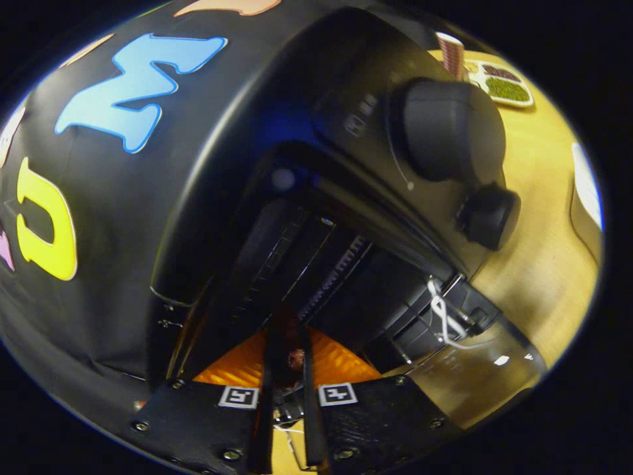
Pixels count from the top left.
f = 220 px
Operator: Say how far point (324,359) is from point (253,380). Use meters. No need to be exact. Reply in plain English.
Robot: Close to 0.04 meters.
Operator: At what distance from the camera does point (252,375) appear in meters? No need to be exact. Reply in plain English.
Robot: Roughly 0.07 meters.
Operator: Point (252,375) and point (365,376): distance in meters? No need to be exact. Reply in plain English.
Robot: Straight line: 0.05 meters.
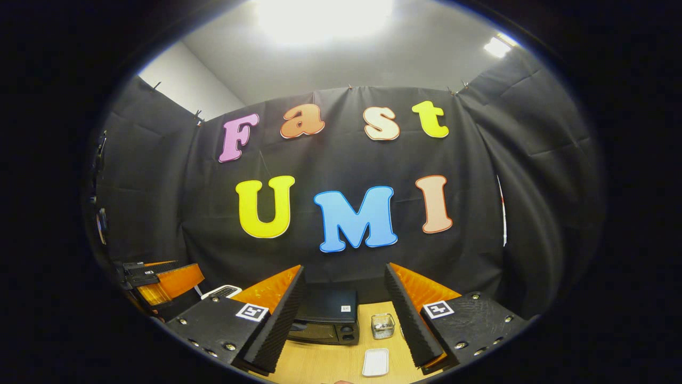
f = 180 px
Operator: Say how far point (337,282) is from point (411,210). Use meters. No need to be exact. Reply in plain English.
Robot: Close to 0.49 meters.
Operator: At what distance from the camera does point (282,278) appear in meters? No need to be exact. Reply in plain English.
Robot: Roughly 0.12 meters.
Operator: Point (461,101) and point (216,244): distance in meters? No need to be exact. Reply in plain English.
Robot: Straight line: 1.70 meters.
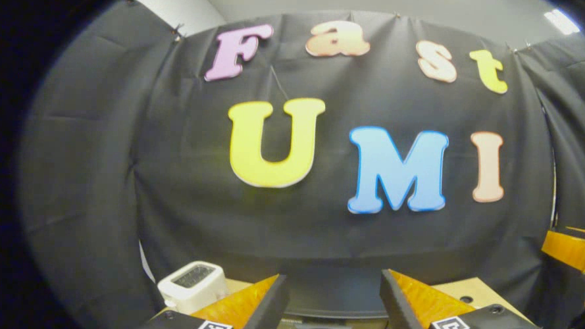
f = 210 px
Operator: Say how far point (312,227) is from point (424,81). Use meters. No need to be exact. Reply in plain English.
Robot: Close to 0.62 meters.
Operator: At what distance from the camera does point (483,190) appear in meters? No need to be exact. Reply in plain English.
Robot: Roughly 0.46 meters.
Operator: Point (324,238) and point (157,237): distance in meters? No need to be exact. Reply in plain English.
Robot: Straight line: 0.73 meters.
